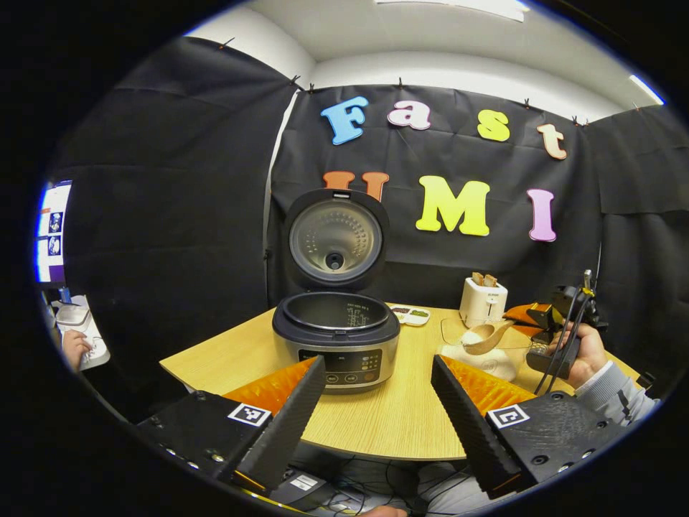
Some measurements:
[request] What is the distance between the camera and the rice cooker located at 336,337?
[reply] 321 millimetres.
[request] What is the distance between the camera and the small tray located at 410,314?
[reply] 756 millimetres.
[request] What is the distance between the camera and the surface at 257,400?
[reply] 87 millimetres.
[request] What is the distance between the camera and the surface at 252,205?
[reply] 1024 millimetres.
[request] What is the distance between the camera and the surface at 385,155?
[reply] 968 millimetres.
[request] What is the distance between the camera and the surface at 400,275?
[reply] 977 millimetres.
